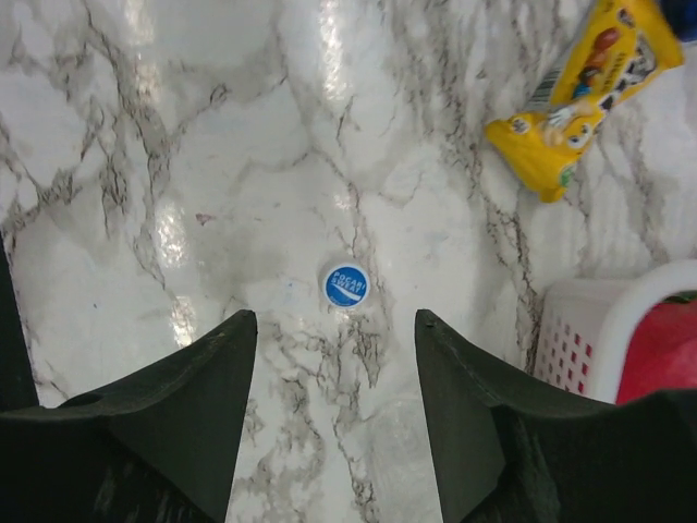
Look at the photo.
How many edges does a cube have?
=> A cube has 12 edges.
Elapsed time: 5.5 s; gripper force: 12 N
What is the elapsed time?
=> 5.5 s
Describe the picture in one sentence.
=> Two dark gripper fingers point at a small blue and white bottle cap on a marble-patterned surface, with a yellow snack packet and a white basket to the right.
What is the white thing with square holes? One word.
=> Basket
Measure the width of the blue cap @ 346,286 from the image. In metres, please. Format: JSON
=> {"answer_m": 0.027}
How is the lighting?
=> Overhead light leaves bright, patchy reflections on the glossy surface.
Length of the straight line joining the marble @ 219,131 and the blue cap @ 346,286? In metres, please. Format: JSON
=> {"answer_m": 0.113}
